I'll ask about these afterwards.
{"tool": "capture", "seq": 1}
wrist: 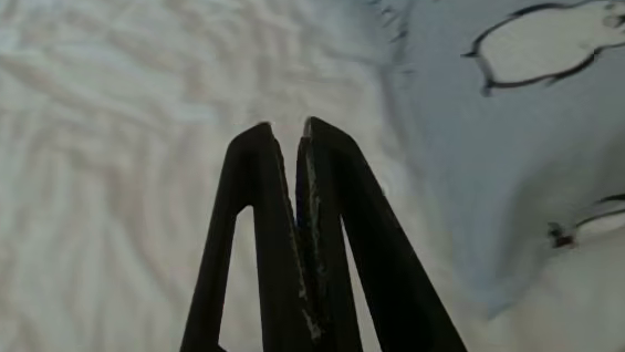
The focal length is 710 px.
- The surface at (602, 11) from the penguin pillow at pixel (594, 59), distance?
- approx. 0.041 metres
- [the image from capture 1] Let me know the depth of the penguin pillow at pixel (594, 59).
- approx. 0.515 metres
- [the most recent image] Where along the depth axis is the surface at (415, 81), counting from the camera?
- approx. 0.601 metres
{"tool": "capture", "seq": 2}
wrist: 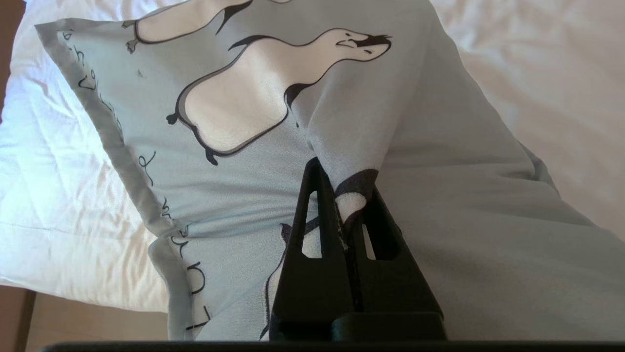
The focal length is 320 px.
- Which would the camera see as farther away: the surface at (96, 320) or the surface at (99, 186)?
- the surface at (96, 320)
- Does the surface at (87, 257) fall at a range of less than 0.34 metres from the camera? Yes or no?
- no
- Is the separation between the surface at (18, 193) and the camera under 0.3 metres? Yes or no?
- no
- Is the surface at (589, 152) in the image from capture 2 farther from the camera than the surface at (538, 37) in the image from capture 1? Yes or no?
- no
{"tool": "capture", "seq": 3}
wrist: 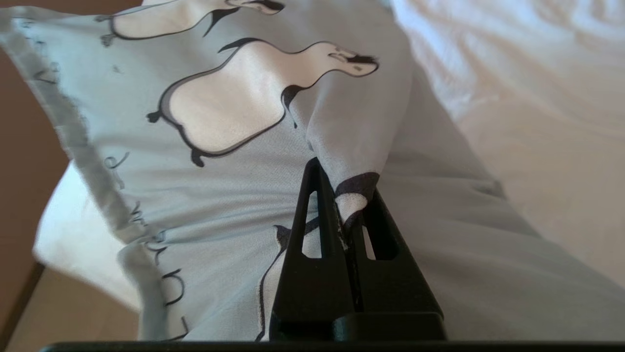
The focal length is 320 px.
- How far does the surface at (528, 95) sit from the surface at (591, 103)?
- approx. 0.075 metres
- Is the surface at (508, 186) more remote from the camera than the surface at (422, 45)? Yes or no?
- no
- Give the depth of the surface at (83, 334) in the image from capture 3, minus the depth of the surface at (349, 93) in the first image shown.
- 0.588 metres
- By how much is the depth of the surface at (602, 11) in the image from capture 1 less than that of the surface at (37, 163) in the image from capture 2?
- 0.272 metres
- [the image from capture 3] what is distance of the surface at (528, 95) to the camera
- approx. 0.453 metres
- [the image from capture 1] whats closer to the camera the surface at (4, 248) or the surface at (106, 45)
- the surface at (4, 248)
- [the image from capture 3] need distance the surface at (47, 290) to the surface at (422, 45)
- approx. 1.791 metres
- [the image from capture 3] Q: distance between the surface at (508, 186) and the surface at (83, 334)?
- approx. 1.599 metres
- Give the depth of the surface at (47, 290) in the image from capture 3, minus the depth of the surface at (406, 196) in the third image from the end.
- 0.810 metres
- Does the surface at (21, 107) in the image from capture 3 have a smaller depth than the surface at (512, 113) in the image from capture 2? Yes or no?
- no
